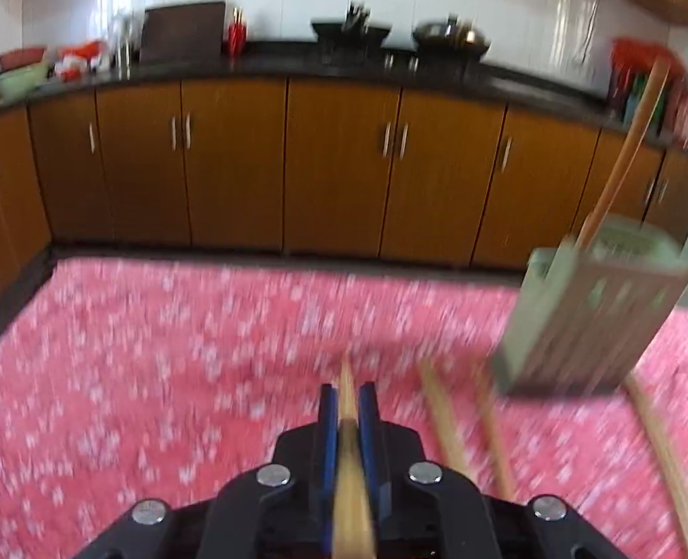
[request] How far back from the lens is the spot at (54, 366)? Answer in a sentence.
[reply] The spot at (54, 366) lies at roughly 27.2 centimeters from the camera.
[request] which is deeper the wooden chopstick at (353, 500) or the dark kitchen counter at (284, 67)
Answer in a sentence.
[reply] Looking at the wooden chopstick at (353, 500) and the dark kitchen counter at (284, 67), the one further back is the dark kitchen counter.
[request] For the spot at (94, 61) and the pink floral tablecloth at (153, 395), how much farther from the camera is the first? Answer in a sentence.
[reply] Along the viewing axis, the spot at (94, 61) lies beyond the pink floral tablecloth at (153, 395) by 122.4 centimeters.
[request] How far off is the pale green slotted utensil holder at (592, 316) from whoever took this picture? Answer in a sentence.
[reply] The pale green slotted utensil holder at (592, 316) appears at a camera distance of 24.1 centimeters.
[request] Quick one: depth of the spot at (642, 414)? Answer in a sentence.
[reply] Measured from the camera, the spot at (642, 414) is 28.0 centimeters away.
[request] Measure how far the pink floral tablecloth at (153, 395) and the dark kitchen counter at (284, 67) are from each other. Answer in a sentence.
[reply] The 3D distance between the pink floral tablecloth at (153, 395) and the dark kitchen counter at (284, 67) comes to 124.2 centimeters.
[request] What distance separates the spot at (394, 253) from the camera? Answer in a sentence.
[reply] Measured from the camera, the spot at (394, 253) is 156.2 centimeters away.
